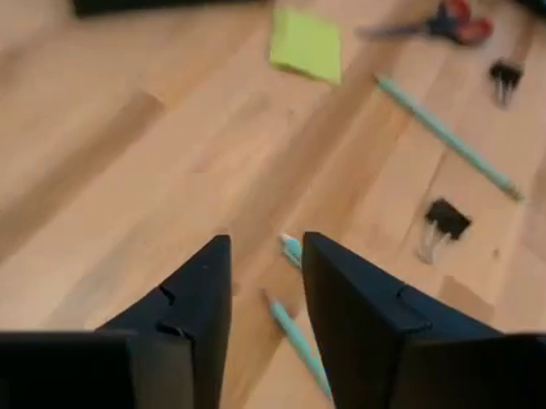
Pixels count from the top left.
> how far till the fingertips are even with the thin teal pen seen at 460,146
0.298 m
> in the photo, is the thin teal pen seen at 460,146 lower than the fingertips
No
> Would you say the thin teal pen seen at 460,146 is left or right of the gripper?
Right
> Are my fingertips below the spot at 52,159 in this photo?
Yes
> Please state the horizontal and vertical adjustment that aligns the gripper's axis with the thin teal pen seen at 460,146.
Right 0.215 m and down 0.051 m
